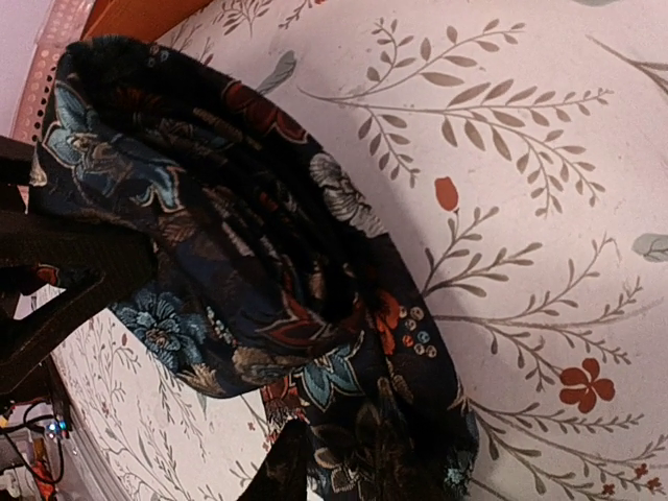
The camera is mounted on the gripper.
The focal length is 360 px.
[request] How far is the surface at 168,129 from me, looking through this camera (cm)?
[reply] 8.4 centimetres
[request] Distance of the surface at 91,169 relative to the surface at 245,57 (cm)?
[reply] 11.3 centimetres
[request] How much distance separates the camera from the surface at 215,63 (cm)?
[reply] 16.1 centimetres
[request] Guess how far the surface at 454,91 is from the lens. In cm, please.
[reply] 9.1 centimetres
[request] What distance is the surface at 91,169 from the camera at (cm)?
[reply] 6.0 centimetres
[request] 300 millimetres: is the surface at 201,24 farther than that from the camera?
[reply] no
